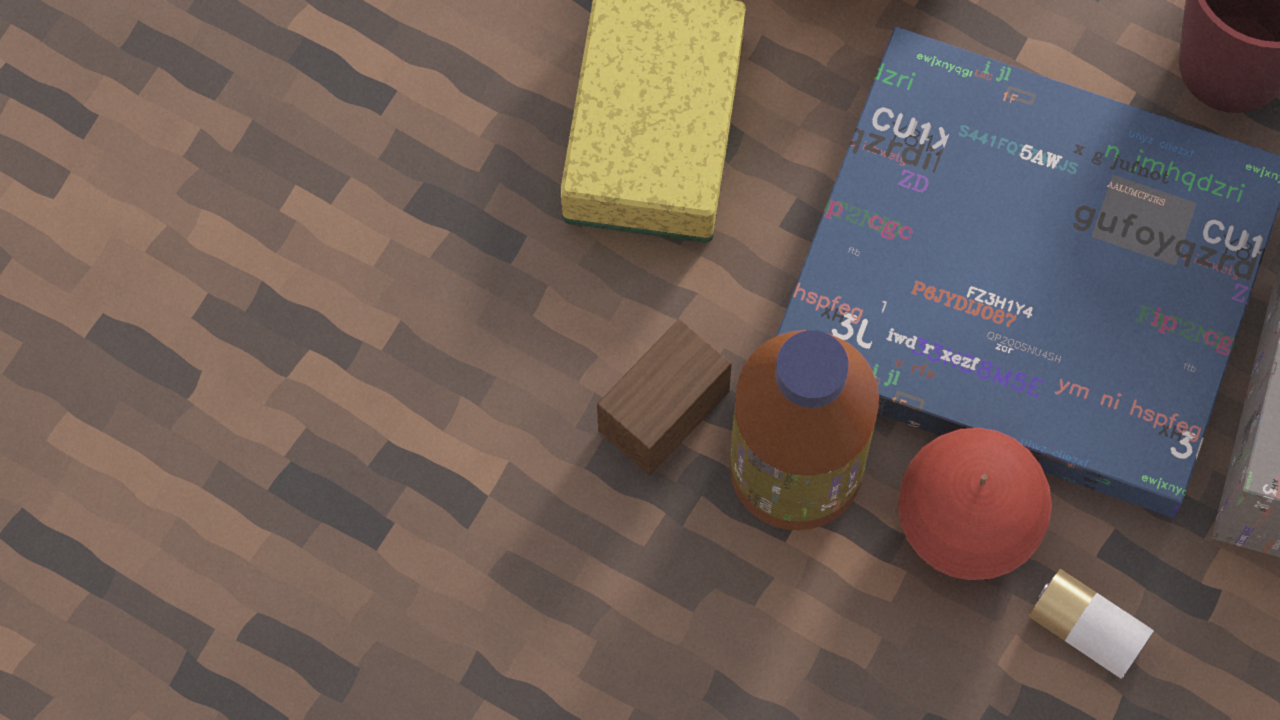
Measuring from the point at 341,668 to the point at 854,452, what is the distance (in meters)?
0.257

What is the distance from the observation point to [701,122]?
1391 millimetres

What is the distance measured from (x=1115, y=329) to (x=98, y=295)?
0.476m

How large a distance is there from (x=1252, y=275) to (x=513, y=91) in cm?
36.2

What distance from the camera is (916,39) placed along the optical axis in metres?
1.418

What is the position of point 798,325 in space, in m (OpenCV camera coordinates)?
(0.073, -0.016, 1.370)

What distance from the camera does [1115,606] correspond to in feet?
4.370

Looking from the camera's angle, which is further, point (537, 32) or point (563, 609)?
point (537, 32)

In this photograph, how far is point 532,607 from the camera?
1.353 metres

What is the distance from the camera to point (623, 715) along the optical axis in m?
1.336

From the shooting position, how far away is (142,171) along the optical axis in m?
1.424

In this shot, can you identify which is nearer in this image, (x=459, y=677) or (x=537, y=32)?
(x=459, y=677)

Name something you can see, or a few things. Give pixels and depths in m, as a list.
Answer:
- box (1040, 265): 1.380 m
- bottle (802, 429): 1.258 m

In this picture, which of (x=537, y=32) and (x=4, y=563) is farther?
(x=537, y=32)

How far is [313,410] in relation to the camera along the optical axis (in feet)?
4.541

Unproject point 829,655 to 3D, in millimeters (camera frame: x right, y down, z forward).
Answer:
(86, 134, 1345)

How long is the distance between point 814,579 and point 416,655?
18.4 cm

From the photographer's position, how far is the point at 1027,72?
1.412 metres
